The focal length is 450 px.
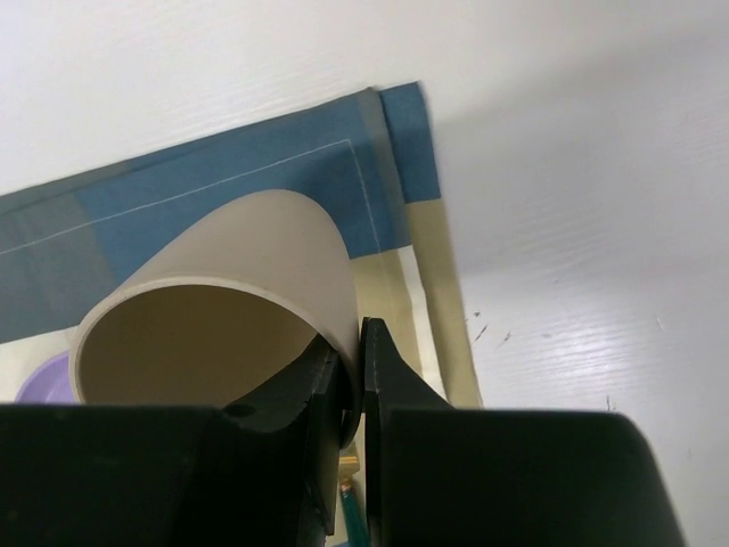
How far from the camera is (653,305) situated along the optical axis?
23.6 centimetres

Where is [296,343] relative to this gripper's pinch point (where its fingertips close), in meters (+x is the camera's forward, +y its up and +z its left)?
(0.034, -0.011, 0.026)

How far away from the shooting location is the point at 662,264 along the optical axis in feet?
0.754

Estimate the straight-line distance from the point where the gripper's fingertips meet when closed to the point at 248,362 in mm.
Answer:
53

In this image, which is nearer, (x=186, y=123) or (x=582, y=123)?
(x=582, y=123)

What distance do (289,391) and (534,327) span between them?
194 mm

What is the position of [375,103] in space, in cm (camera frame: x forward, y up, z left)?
(22.4, 8.4, 0.0)

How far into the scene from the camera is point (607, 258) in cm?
23.3

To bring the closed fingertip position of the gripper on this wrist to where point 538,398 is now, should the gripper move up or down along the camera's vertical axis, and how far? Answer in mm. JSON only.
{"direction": "down", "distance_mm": 56}

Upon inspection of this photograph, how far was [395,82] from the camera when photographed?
0.728 ft

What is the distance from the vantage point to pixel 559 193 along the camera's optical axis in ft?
0.744

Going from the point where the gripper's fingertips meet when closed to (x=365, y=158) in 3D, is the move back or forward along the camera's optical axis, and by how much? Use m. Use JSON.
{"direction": "forward", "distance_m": 0.083}

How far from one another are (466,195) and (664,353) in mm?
140

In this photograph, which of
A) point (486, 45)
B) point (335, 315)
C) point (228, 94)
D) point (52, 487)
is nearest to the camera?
point (52, 487)

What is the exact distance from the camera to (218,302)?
0.179 metres

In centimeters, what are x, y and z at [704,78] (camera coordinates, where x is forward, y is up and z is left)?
(20.4, 8.9, -15.2)

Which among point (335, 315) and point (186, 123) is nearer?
point (335, 315)

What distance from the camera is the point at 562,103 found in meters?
0.215

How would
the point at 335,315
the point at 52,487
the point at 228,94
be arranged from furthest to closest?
the point at 228,94, the point at 335,315, the point at 52,487

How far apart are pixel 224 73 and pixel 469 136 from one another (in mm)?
131

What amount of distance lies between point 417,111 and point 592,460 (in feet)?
0.701

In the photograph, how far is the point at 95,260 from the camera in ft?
0.890

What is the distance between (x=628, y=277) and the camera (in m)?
0.234

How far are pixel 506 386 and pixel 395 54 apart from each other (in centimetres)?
19.1

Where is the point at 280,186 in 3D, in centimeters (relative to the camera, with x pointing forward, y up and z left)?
(24.3, 4.6, 5.1)

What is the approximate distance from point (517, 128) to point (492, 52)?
0.123 ft

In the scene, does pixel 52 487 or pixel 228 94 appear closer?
pixel 52 487
